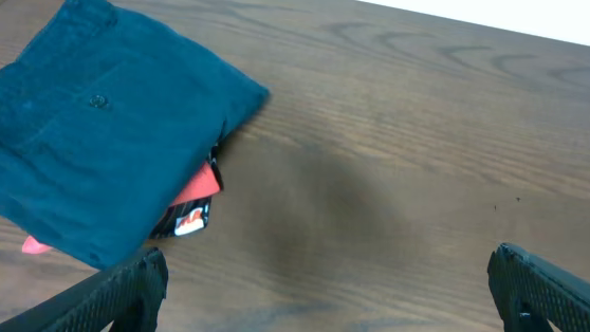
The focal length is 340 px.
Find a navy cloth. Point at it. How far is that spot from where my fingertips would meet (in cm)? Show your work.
Where the fingertips would meet: at (325, 264), depth ~ 9.5 cm
Navy cloth: at (116, 99), depth ~ 34.3 cm
Forward = object depth - fingertip depth = 34.3 - 9.5 = 24.8 cm
Right of the fingertips ~ -21.3 cm
Down from the fingertips ~ -7.7 cm
Total distance = sqrt(forward**2 + right**2 + down**2) = sqrt(24.8**2 + (-21.3)**2 + (-7.7)**2) = 33.6 cm
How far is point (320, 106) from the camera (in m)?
0.493
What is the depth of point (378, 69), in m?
0.548
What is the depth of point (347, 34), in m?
0.588
